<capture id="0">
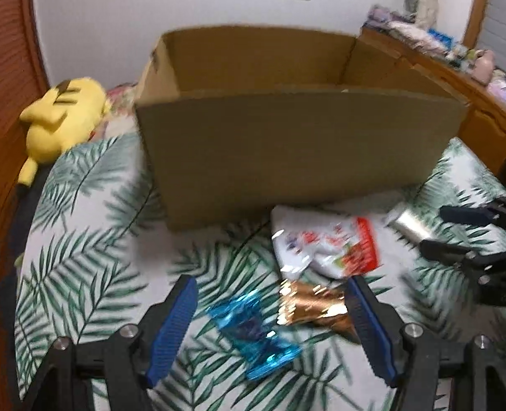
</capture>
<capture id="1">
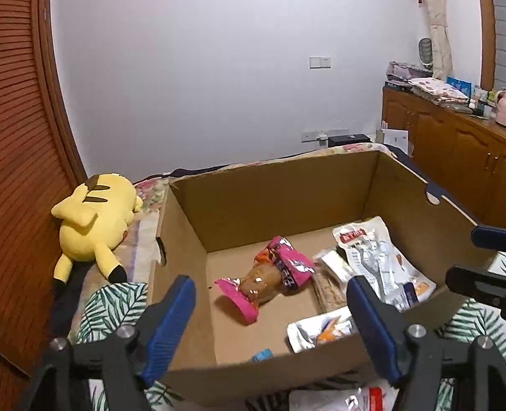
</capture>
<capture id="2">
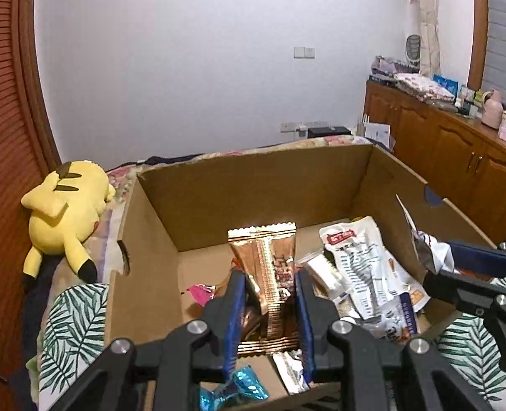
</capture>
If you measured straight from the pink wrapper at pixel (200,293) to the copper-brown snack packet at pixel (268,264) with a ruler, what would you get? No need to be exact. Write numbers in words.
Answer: Fifteen centimetres
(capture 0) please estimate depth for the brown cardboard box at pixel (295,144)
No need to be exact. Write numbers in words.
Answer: Seventeen centimetres
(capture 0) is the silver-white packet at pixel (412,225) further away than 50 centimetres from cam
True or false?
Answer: False
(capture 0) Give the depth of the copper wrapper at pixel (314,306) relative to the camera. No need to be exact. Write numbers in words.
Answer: Seventeen centimetres
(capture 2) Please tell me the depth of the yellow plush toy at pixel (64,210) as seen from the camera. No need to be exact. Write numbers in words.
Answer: Sixty-three centimetres
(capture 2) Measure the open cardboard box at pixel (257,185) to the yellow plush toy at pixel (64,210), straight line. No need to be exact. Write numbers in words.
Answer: Sixty-seven centimetres
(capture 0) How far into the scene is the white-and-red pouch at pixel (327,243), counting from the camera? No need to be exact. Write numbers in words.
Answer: Twenty centimetres
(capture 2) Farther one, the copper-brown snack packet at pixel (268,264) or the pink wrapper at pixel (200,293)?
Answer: The pink wrapper
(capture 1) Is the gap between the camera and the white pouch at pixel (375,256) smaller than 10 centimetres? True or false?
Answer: False
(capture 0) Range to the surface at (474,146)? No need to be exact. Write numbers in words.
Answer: One hundred one centimetres
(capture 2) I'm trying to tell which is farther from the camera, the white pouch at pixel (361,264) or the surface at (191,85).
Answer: The surface at (191,85)
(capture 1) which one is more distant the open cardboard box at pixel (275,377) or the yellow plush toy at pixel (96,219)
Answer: The yellow plush toy
